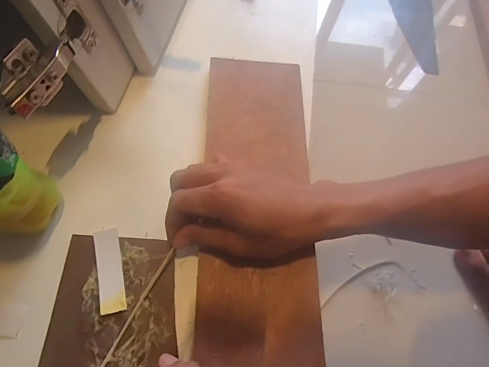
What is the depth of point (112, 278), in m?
0.318
